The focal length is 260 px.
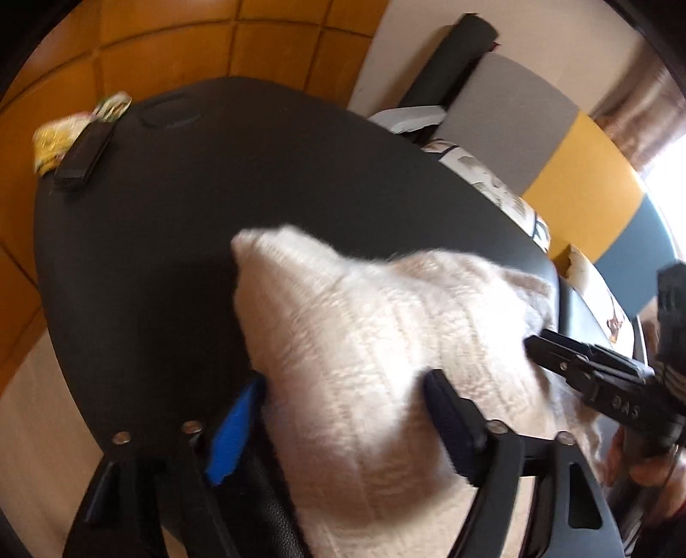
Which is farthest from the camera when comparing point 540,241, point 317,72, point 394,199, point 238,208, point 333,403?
point 317,72

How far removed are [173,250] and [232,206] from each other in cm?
7.5

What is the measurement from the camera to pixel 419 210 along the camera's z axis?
31.2 centimetres

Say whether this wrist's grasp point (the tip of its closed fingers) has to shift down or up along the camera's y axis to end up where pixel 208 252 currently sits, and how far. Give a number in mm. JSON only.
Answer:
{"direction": "up", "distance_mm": 75}

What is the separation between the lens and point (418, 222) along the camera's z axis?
0.30m

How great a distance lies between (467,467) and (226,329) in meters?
0.17

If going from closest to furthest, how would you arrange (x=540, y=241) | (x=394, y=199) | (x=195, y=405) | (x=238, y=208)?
1. (x=195, y=405)
2. (x=238, y=208)
3. (x=394, y=199)
4. (x=540, y=241)

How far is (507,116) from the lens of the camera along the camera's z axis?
1.947ft

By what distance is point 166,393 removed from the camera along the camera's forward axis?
0.14m

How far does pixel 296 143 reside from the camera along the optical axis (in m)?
0.32

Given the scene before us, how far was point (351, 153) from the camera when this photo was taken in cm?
34.1

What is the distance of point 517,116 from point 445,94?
0.917 ft

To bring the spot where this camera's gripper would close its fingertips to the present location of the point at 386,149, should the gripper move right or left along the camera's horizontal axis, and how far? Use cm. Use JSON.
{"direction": "right", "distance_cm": 7.3}

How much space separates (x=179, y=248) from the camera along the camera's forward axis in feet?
0.64

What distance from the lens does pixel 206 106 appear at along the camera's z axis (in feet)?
1.13

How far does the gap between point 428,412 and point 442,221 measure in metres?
0.27

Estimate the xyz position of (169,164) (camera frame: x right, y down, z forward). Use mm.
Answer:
(-215, -169, 246)

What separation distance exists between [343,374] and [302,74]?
1107 millimetres

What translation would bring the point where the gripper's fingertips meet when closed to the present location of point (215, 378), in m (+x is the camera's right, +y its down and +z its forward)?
(-0.085, 0.018, 0.028)

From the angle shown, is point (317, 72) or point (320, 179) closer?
point (320, 179)

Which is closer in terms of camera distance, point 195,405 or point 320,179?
point 195,405

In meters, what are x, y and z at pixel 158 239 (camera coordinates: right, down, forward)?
(-0.167, -0.055, 0.194)

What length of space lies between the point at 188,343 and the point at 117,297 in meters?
0.08

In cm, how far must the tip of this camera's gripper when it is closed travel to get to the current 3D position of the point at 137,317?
16.1

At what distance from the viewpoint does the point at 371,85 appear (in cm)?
98.4

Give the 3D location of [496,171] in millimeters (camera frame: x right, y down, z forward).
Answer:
(529, -442, 720)

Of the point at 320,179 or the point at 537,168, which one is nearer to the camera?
the point at 320,179
